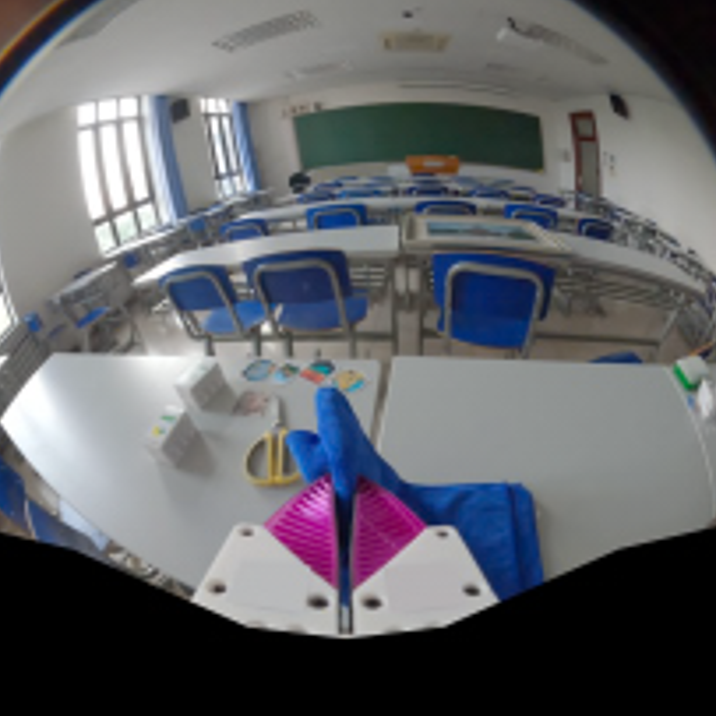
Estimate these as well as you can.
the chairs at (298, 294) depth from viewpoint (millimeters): 1083
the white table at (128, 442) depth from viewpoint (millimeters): 384
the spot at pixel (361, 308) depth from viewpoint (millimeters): 1271
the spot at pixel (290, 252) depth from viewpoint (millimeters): 957
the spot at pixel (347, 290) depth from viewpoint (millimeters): 1054
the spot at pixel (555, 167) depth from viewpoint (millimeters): 5013
